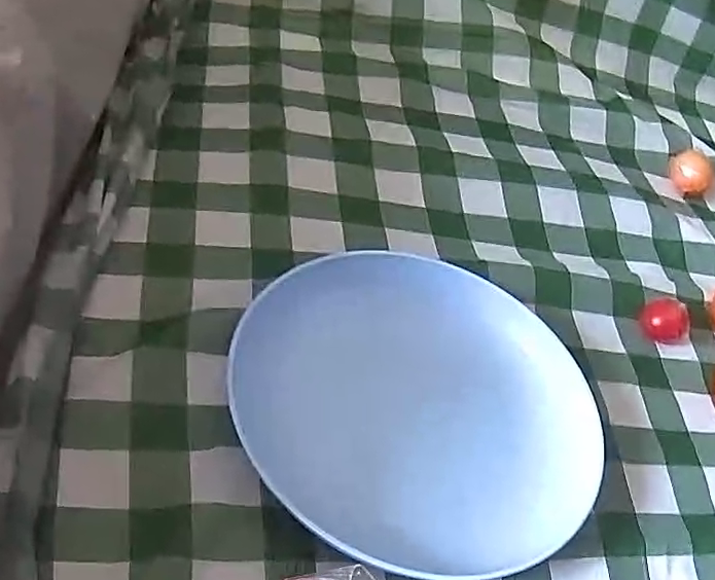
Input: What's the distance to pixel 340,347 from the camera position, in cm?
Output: 39.8
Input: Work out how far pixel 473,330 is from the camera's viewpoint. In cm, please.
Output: 42.7
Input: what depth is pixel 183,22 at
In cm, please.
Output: 57.1
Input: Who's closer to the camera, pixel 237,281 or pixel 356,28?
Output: pixel 237,281
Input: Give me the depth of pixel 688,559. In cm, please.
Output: 37.0
